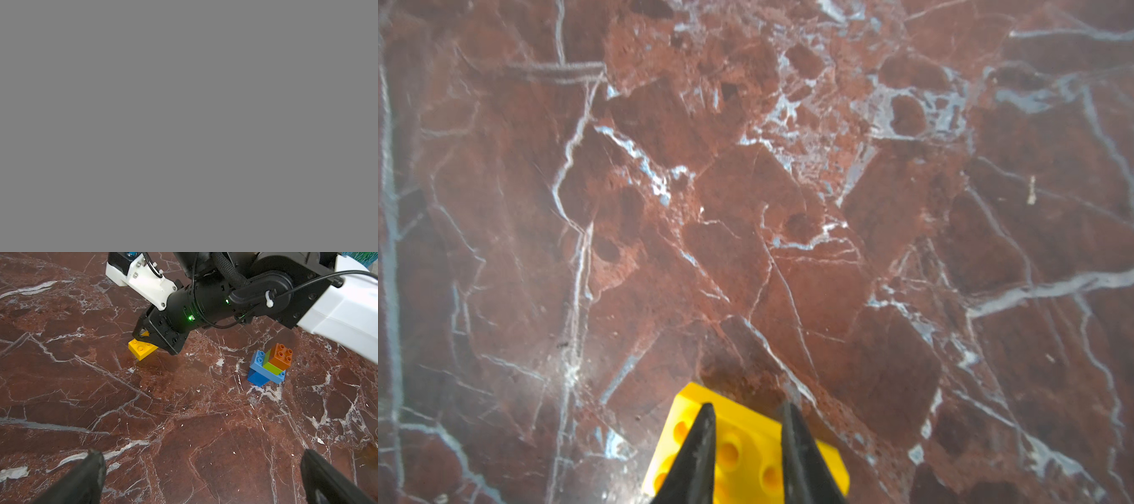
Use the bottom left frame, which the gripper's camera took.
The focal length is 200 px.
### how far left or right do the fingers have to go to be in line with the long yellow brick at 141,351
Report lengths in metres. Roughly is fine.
Something like 0.11 metres to the left.

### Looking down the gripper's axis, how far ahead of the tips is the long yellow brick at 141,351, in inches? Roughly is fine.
Still 9 inches.

